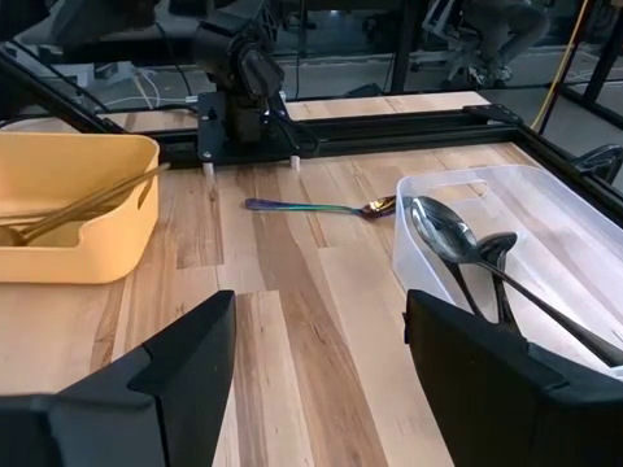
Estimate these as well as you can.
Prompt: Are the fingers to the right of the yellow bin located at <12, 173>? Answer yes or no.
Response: Yes

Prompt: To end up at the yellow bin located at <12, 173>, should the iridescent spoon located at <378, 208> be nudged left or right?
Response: Left

